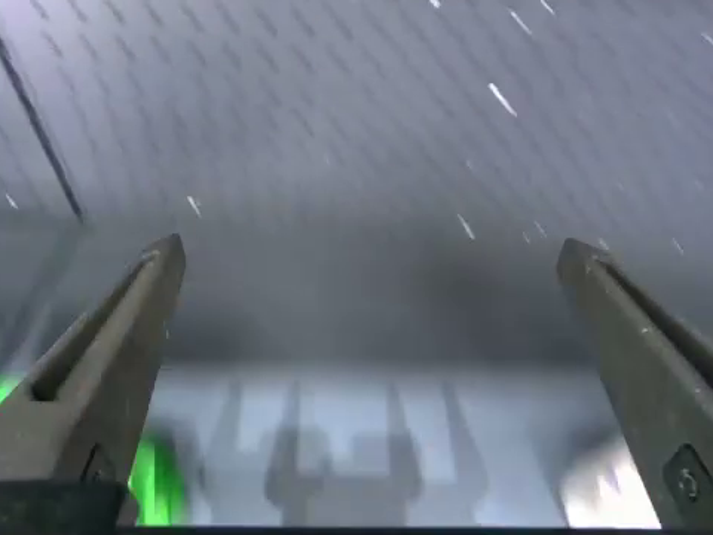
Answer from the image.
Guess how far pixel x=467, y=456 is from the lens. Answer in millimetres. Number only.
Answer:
324
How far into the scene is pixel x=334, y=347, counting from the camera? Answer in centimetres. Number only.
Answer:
38
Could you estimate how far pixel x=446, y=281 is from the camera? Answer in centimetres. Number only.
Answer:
43
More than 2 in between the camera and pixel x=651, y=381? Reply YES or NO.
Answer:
YES.
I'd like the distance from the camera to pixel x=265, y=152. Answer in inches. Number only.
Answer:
17
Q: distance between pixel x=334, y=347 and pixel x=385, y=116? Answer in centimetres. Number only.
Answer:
19
